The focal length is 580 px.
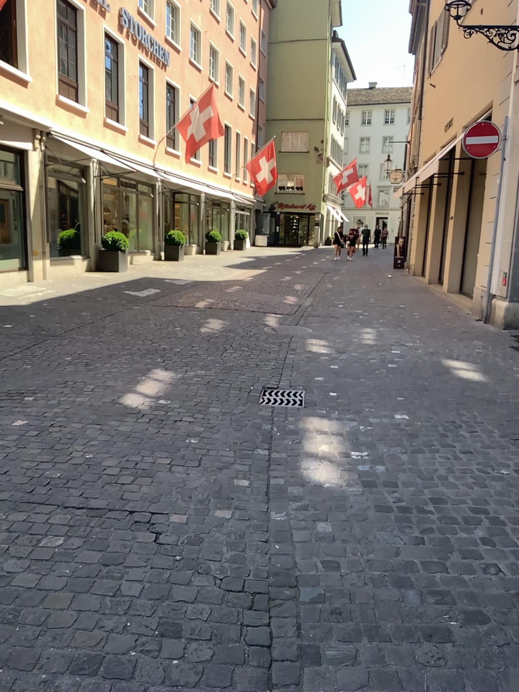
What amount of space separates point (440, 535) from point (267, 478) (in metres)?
1.02

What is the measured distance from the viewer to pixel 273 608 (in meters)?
2.14

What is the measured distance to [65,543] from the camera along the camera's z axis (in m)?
2.50

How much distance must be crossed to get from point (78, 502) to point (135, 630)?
1027mm

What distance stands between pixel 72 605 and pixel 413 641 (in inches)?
47.7

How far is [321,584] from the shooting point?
2297 mm

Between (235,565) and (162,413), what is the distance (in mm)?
2087

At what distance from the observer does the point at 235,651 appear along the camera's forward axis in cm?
190

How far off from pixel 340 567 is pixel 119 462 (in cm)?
156

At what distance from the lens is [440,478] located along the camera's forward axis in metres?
3.30

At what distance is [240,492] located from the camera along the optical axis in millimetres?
3096

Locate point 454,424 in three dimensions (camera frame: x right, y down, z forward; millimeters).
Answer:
(1427, 593, 4254)

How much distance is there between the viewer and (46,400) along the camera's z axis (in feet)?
14.6

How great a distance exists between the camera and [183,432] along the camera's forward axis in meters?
4.00

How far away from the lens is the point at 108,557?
2.41m

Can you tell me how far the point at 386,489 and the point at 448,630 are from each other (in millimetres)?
1152

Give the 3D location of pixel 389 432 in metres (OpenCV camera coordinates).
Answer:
(0.91, 0.63, 4.09)

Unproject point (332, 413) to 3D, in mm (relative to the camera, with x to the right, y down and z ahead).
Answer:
(565, 547, 4535)
